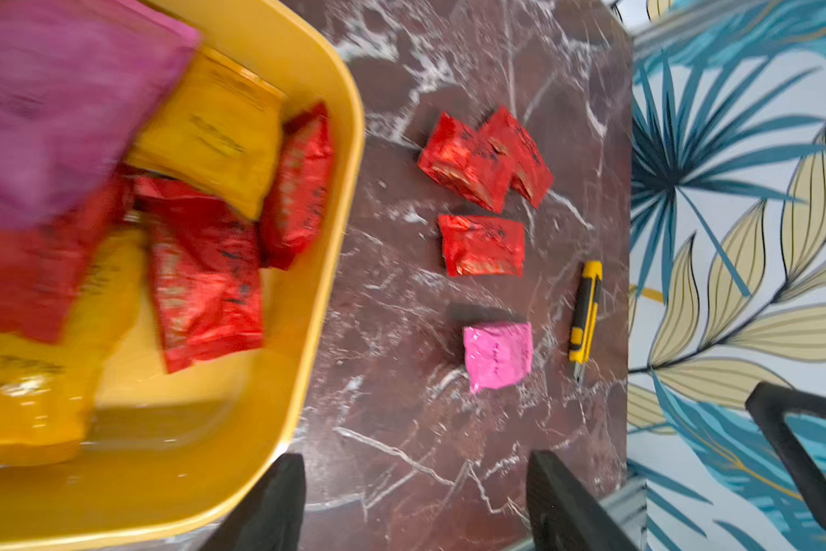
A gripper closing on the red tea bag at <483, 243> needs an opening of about 5.2 cm.
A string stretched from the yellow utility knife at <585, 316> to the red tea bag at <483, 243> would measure 22.3 cm.
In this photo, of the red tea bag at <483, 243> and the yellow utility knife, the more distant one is the yellow utility knife.
